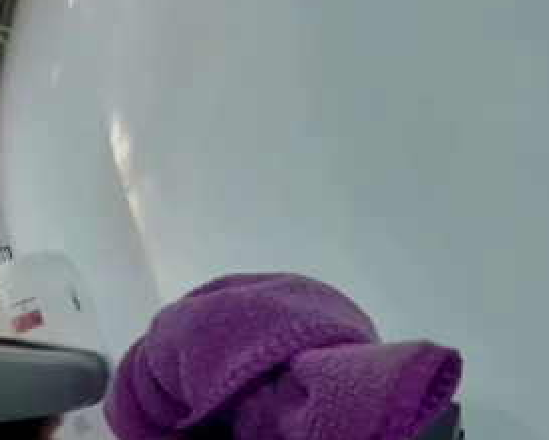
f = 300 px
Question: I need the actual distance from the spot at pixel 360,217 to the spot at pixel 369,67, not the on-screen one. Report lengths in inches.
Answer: 5.8 in

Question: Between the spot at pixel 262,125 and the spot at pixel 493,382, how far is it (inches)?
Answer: 14.6 in

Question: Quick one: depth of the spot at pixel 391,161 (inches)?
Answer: 10.8 in

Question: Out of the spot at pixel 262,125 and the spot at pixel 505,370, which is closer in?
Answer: the spot at pixel 505,370

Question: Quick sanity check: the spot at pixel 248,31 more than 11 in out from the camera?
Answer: yes

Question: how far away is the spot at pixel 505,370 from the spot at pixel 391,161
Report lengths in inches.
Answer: 8.9 in

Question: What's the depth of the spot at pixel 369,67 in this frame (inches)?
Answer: 10.8 in

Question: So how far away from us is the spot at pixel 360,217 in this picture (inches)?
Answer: 11.8 in

